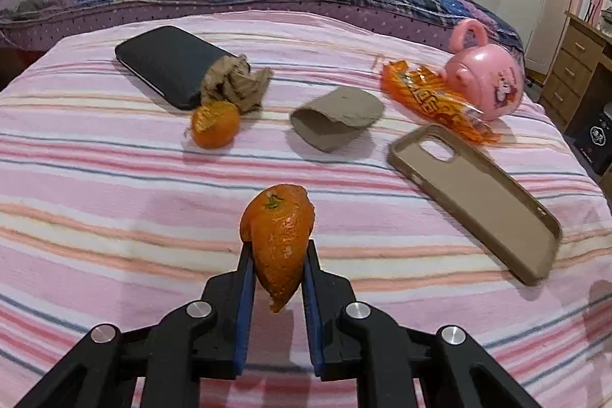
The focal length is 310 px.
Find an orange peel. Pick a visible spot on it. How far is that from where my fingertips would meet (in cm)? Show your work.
Where the fingertips would meet: pixel (276, 256), depth ≈ 13.1 cm
Orange peel: pixel (278, 240), depth ≈ 10.5 cm
Ahead = object depth - fingertip depth = 10.5 - 13.1 = -2.6 cm
Right of the fingertips ≈ 0.1 cm
Down from the fingertips ≈ -1.2 cm
Distance = √(ahead² + right² + down²) = √((-2.6)² + 0.1² + (-1.2)²) = 2.9 cm
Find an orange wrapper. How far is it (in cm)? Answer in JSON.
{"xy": [430, 98], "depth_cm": 24.3}
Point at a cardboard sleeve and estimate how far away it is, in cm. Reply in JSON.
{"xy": [336, 118], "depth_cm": 20.1}
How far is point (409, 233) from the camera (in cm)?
16.8
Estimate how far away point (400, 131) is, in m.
0.242
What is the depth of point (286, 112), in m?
0.249
